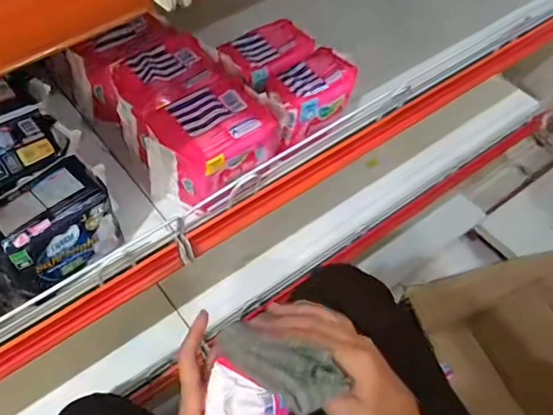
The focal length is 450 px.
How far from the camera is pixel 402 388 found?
367mm

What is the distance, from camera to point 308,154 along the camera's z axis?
0.564 m

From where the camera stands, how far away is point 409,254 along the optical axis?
4.746ft

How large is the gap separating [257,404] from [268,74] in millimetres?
340

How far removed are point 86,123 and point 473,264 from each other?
3.755 feet

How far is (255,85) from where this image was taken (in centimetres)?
50.5

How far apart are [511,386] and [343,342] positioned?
0.897 m

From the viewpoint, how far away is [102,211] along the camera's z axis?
39.6 centimetres

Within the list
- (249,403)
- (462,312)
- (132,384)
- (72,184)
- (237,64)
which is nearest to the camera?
(249,403)

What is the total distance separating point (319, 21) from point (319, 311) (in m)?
0.495

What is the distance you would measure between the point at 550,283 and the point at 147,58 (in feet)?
2.831

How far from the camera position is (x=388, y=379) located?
0.355 metres

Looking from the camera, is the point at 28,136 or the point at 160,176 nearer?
the point at 28,136

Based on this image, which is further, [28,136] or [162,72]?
[162,72]

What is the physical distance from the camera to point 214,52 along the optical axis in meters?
0.521

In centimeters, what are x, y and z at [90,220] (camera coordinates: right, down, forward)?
(-16.6, 1.1, 38.4)

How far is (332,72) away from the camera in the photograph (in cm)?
51.3

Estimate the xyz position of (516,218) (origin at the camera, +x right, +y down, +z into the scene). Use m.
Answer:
(0.586, 0.034, 1.251)

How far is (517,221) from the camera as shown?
1252 mm

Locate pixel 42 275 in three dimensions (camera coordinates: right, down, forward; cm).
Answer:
(-21.4, 6.1, 38.3)

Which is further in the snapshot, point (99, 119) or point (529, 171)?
point (529, 171)

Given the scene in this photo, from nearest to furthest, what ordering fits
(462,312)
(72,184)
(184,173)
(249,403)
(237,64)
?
(249,403) → (72,184) → (184,173) → (237,64) → (462,312)

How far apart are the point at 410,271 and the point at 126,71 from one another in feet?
3.882
